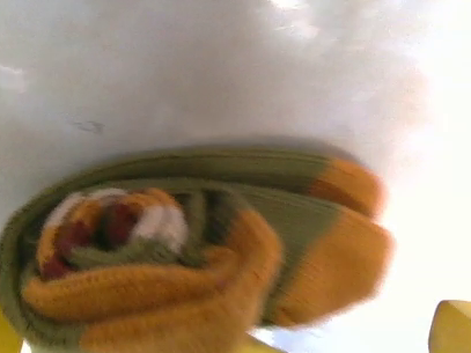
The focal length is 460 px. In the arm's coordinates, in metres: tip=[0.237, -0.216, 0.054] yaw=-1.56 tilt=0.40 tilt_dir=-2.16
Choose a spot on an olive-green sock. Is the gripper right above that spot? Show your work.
Olive-green sock: at (184, 266)
Spot straight below the gripper: (225, 316)
Gap right in the image ≈ -0.006 m
Gap up in the image ≈ 0.007 m
Image right, in the arm's axes = (cos(yaw), sin(yaw)) = (cos(-1.56), sin(-1.56)) = (0.011, -1.000)
Image up, in the arm's axes = (-sin(yaw), cos(yaw)) = (1.000, 0.011)
Move = gap right · image right + gap up · image up = -0.006 · (0.011, -1.000) + 0.007 · (1.000, 0.011) = (0.007, 0.006) m
New position = tip + move = (0.237, -0.216) + (0.007, 0.006) = (0.244, -0.210) m
Distance to move = √(0.007² + 0.006²) = 0.009 m
Lined up (within 0.02 m)? 0.009 < 0.02, so yes
